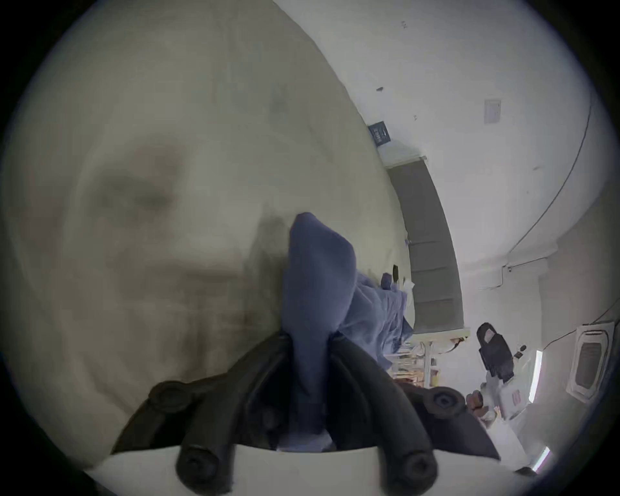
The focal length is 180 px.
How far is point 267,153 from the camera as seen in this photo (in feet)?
0.448

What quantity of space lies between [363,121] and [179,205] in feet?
3.955

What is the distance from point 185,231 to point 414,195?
4.077 ft

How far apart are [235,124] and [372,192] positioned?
0.460 m

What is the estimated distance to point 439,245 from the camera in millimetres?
849

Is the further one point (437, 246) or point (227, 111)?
point (437, 246)

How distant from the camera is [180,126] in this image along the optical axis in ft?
0.237

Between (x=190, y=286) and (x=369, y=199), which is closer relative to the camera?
(x=190, y=286)

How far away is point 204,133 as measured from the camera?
0.087 m

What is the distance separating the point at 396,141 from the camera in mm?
1067

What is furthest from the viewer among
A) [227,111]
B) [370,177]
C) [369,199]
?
[370,177]

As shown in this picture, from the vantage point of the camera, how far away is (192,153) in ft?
0.265

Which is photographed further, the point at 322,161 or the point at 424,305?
the point at 424,305

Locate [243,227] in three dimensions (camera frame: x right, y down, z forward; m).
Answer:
(-0.042, -0.013, 0.110)

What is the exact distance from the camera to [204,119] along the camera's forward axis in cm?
8.6

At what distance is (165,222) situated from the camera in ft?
0.225

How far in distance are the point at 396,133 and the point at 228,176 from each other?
1.335 m

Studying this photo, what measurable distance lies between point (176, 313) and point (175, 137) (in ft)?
0.303

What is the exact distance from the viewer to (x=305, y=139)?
0.198 metres

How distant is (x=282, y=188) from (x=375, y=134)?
4.075 feet

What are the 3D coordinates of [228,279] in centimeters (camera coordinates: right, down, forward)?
(-4.6, 1.7, 9.5)

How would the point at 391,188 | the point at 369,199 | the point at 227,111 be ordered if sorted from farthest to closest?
the point at 391,188, the point at 369,199, the point at 227,111

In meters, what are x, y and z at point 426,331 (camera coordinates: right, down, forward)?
(0.581, 0.415, 0.740)
